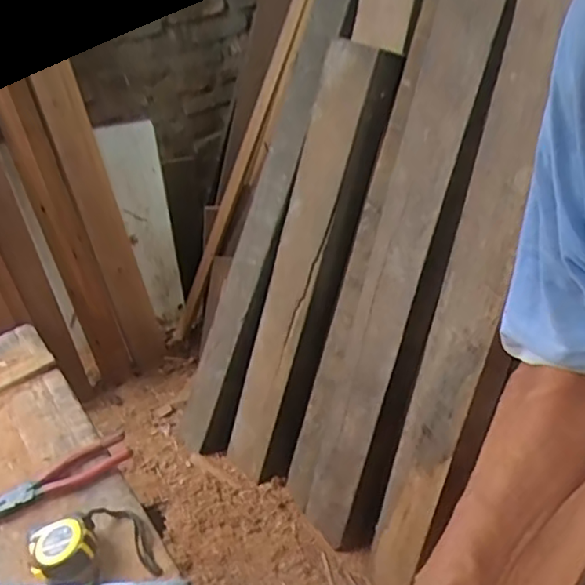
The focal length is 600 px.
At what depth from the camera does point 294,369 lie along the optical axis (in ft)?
4.105

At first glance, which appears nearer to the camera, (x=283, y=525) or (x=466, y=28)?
(x=466, y=28)

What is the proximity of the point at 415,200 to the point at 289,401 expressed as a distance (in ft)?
1.749

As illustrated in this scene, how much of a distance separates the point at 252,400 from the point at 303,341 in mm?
201

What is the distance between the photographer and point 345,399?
113.7 centimetres

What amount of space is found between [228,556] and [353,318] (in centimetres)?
55.7

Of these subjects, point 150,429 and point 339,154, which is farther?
point 150,429

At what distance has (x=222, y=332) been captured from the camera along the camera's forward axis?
1.330 metres

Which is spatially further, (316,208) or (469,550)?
(316,208)

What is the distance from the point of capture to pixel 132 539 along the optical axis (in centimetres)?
66.8

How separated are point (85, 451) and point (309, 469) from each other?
59.9cm

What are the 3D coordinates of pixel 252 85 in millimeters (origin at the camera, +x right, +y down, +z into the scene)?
(-123, -644, 1857)

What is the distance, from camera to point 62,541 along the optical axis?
0.644 metres

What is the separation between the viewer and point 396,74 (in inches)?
41.75

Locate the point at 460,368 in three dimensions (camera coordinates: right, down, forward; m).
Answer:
(0.257, 0.116, 0.912)

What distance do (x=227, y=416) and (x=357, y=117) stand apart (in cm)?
71.8

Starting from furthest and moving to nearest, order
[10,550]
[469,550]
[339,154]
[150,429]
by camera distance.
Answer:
[150,429]
[339,154]
[10,550]
[469,550]

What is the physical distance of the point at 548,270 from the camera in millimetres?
386

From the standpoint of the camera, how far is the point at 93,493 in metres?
0.727

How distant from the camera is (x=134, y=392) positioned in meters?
1.557

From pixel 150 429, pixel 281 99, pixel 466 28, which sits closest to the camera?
pixel 466 28

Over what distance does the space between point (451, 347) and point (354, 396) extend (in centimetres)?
26.2

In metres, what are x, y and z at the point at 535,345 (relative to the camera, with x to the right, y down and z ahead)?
(0.176, 0.038, 0.431)
